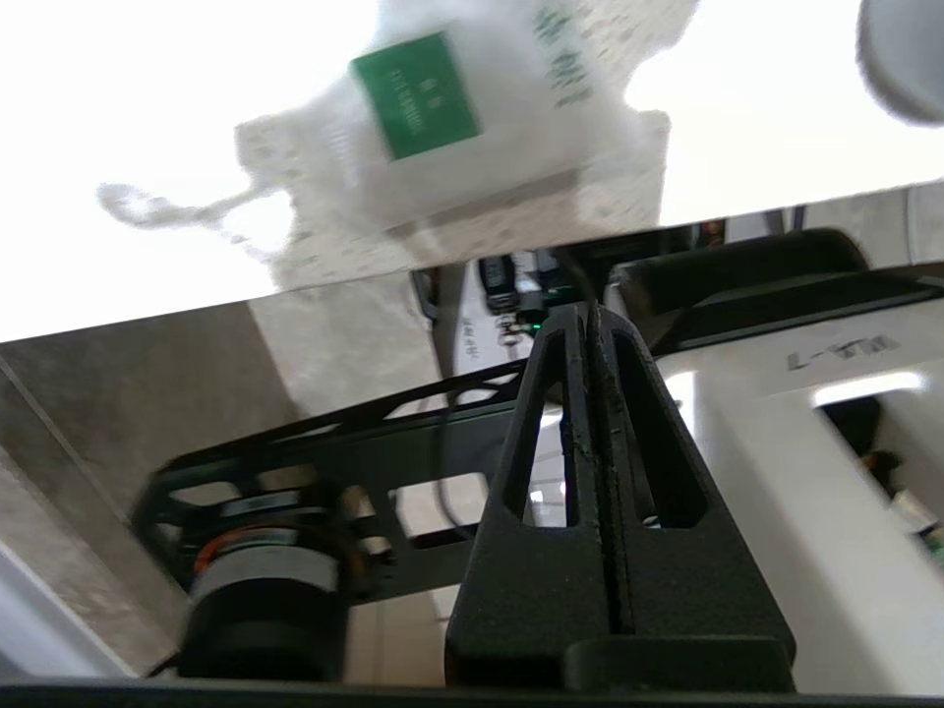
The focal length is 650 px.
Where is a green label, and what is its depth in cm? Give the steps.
Pixel: (407, 75)
Edges: (374, 112), (460, 80)
Size in pixels = √((460 − 374)² + (112 − 80)²) = 92 px
True size ≈ 2.6 cm
Distance = focal length × true size ÷ size in pixels = 650 × 2.6 ÷ 92 = 18.4 cm
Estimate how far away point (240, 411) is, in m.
1.05
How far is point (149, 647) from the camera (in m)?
0.74
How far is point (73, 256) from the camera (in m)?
0.20
